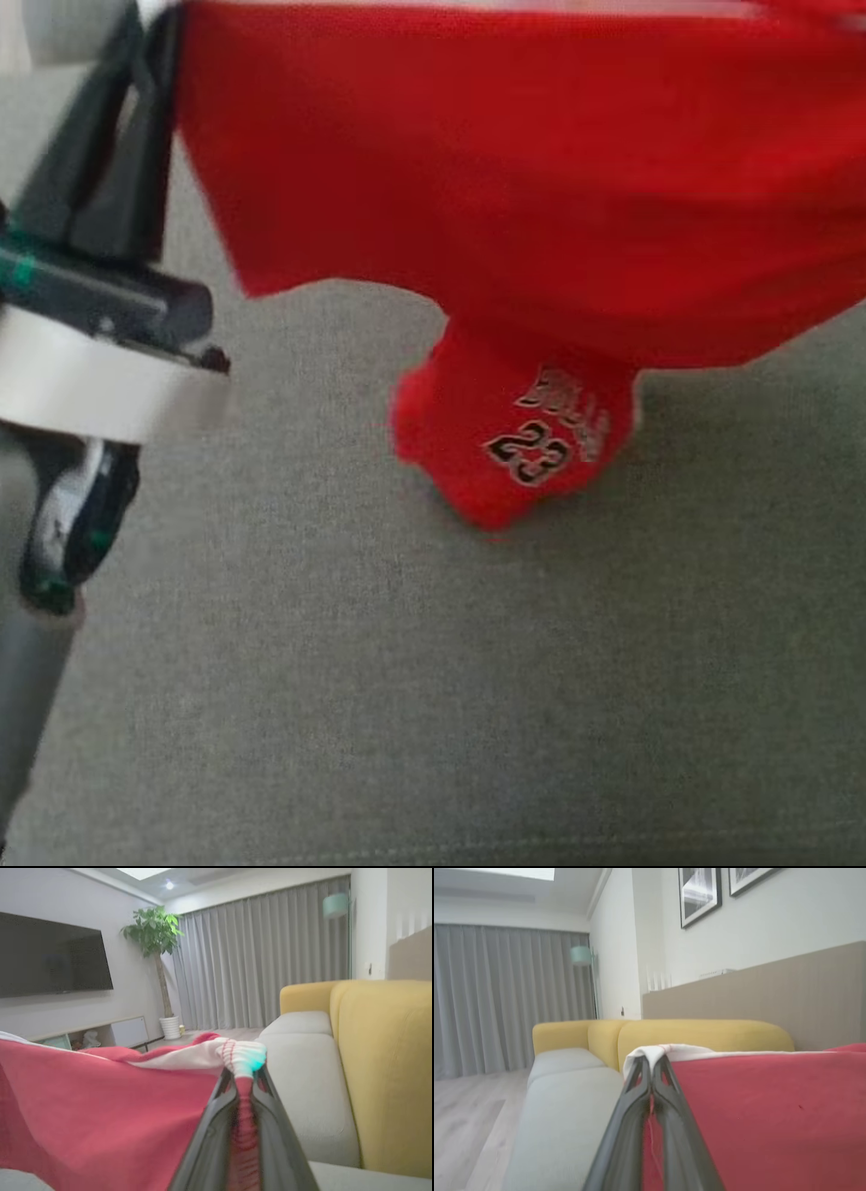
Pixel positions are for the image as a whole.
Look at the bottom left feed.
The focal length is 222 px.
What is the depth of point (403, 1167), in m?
0.451
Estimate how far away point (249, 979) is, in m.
3.807
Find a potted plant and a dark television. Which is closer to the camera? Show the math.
Potted plant: pixel (155, 935), depth ≈ 322.5 cm
Dark television: pixel (41, 958), depth ≈ 206.5 cm
Comparison: 206.5 < 322.5
Closer: dark television
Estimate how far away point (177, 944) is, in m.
3.405
